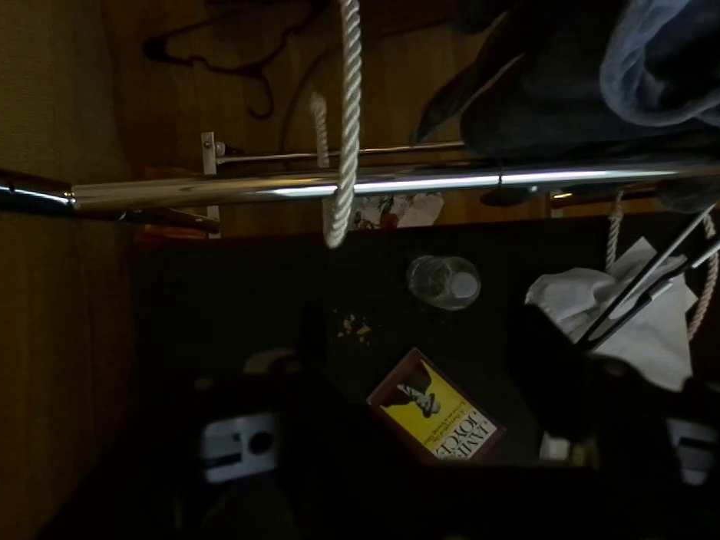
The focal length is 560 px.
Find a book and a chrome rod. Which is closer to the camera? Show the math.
Book: at (445, 426), depth ≈ 85.5 cm
Chrome rod: at (401, 179), depth ≈ 37.1 cm
Comparison: 37.1 < 85.5
Closer: chrome rod
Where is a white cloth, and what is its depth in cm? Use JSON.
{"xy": [572, 294], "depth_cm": 81.9}
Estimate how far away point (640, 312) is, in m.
0.795
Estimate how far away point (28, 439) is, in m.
0.799
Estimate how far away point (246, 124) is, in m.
1.274
